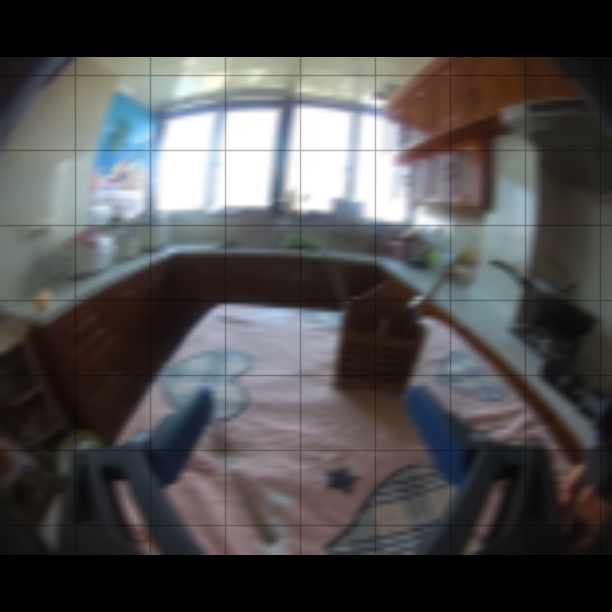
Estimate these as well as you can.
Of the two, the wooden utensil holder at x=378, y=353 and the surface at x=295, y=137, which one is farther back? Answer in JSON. {"value": "surface at x=295, y=137"}
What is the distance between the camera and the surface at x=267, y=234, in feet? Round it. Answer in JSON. {"value_ft": 6}
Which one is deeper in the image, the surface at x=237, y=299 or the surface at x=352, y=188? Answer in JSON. {"value": "surface at x=352, y=188"}
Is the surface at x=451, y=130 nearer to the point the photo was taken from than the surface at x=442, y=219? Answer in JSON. {"value": true}
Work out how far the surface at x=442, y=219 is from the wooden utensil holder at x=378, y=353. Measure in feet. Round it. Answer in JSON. {"value_ft": 5}
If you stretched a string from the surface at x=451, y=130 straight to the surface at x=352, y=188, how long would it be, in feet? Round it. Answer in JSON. {"value_ft": 3}
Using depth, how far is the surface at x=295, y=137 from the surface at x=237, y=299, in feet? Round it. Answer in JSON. {"value_ft": 5}
